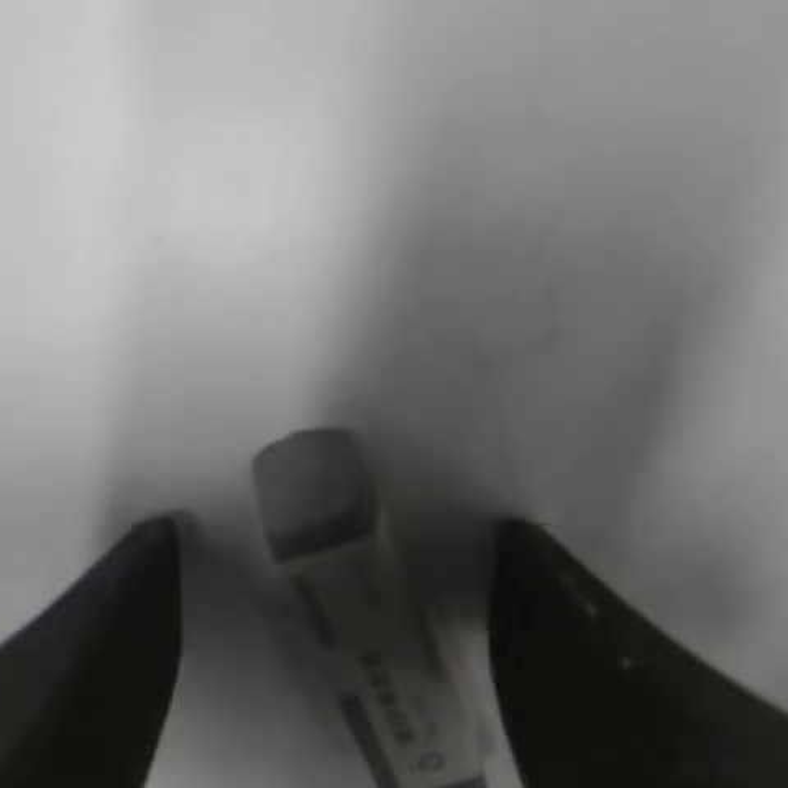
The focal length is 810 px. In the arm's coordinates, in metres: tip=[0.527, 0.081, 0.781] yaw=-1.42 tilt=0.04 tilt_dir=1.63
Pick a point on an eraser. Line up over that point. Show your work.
Eraser: pixel (340, 575)
Spot straight below the gripper: (334, 604)
Error right in the picture ≈ 0.001 m
Error up in the picture ≈ 0.005 m
Picture right, in the arm's axes = (cos(yaw), sin(yaw)) = (cos(-1.42), sin(-1.42)) = (0.150, -0.989)
Picture up, in the arm's axes = (-sin(yaw), cos(yaw)) = (0.989, 0.150)
Move = error right * picture right + error up * picture up = 0.001 * (0.150, -0.989) + 0.005 * (0.989, 0.150) = (0.005, 0.000) m
New position = tip + move = (0.527, 0.081) + (0.005, 0.000) = (0.532, 0.081) m
Distance to move = sqrt(0.005^2 + 0.000^2) = 0.005 m
Lined up already (within 0.02 m)? 0.005 < 0.02, so yes
